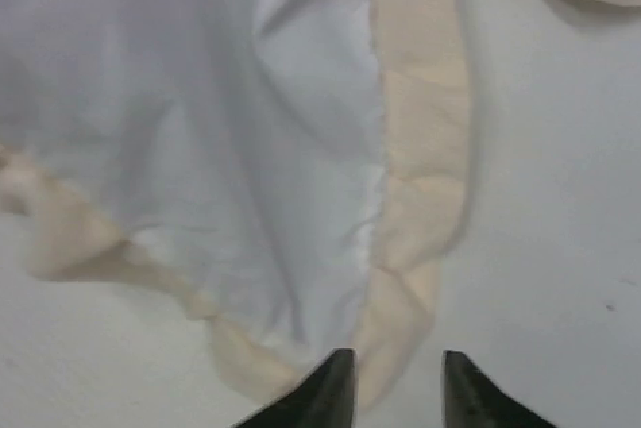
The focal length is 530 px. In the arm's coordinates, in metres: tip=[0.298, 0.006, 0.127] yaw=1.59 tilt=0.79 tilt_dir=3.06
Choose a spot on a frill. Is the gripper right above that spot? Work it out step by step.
Frill: at (421, 193)
Going straight down, the gripper lands at: (377, 311)
Gap right in the image ≈ 0.022 m
Gap up in the image ≈ 0.059 m
Image right, in the arm's axes = (cos(yaw), sin(yaw)) = (cos(1.59), sin(1.59)) = (-0.019, 1.000)
Image up, in the arm's axes = (-sin(yaw), cos(yaw)) = (-1.000, -0.019)
Move = gap right × image right + gap up × image up = 0.022 × (-0.019, 1.000) + 0.059 × (-1.000, -0.019) = (-0.059, 0.021) m
Goal = tip + move = (0.298, 0.006) + (-0.059, 0.021) = (0.239, 0.027) m
Distance to move = √((-0.059)² + 0.021²) = 0.063 m
Lined up (within 0.02 m)? 0.063 ≥ 0.02, so no
